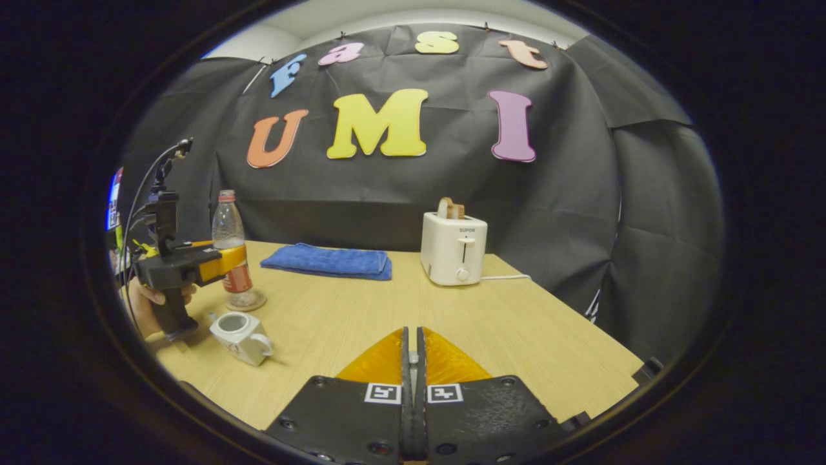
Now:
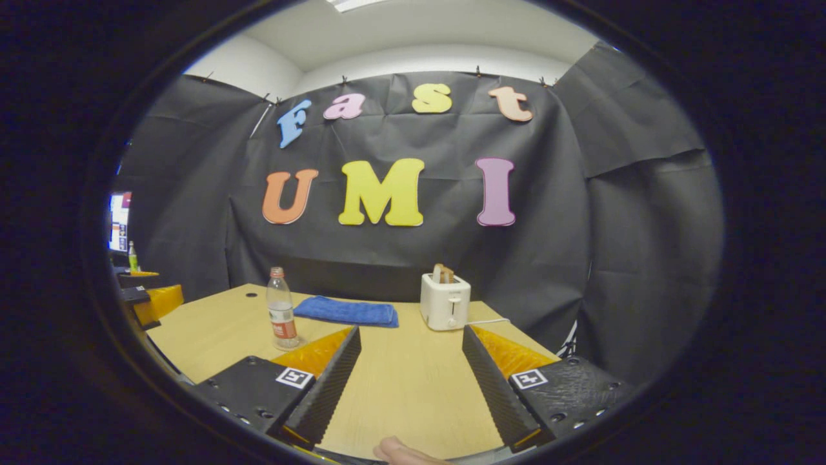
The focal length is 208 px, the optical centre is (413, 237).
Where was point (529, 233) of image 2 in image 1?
[550, 176]
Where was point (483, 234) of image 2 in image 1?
[496, 171]
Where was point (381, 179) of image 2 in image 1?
[377, 109]
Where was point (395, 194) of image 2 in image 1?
[393, 122]
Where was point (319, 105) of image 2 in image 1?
[315, 57]
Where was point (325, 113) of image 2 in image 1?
[320, 61]
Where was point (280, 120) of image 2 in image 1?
[273, 75]
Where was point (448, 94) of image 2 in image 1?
[454, 40]
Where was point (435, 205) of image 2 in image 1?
[441, 134]
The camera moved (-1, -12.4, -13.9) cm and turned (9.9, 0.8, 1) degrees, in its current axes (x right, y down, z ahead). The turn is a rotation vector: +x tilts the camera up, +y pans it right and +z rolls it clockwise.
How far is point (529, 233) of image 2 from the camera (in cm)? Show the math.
Match in image 1: (550, 176)
Lens distortion: too large to triangulate
Depth: about 72.3 cm
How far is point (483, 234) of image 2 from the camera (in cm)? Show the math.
Match in image 1: (496, 171)
Lens distortion: too large to triangulate
Depth: about 75.2 cm
